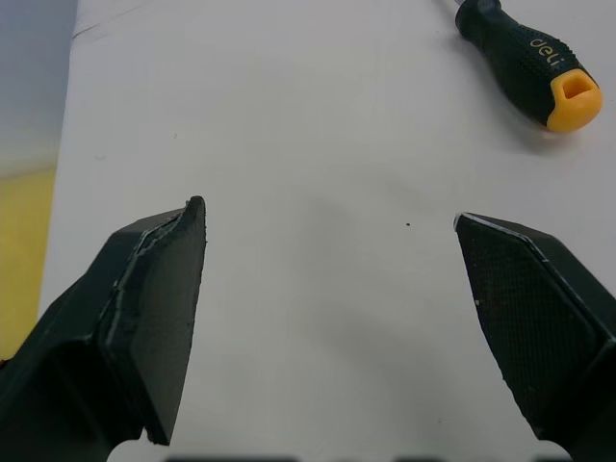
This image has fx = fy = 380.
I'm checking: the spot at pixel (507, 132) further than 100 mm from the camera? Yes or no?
yes
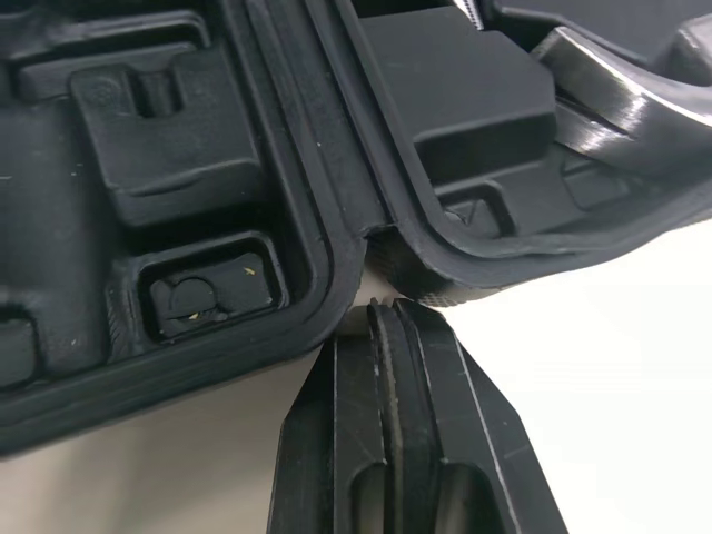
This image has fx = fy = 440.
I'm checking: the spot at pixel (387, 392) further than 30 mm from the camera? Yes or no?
yes
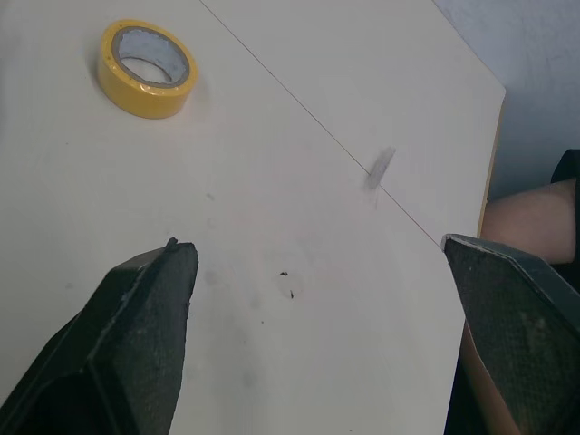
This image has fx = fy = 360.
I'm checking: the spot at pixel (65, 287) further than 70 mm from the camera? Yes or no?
yes
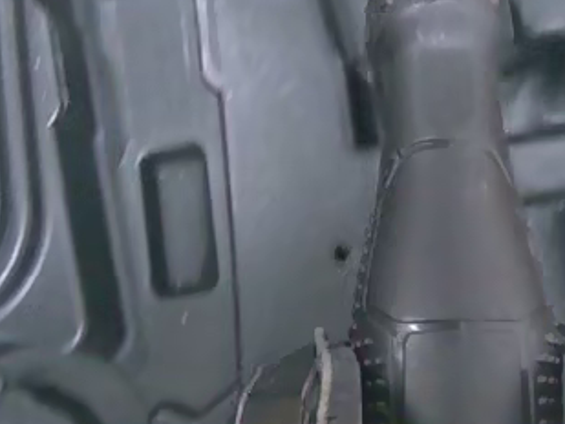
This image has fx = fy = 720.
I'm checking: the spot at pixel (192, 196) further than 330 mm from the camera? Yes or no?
no
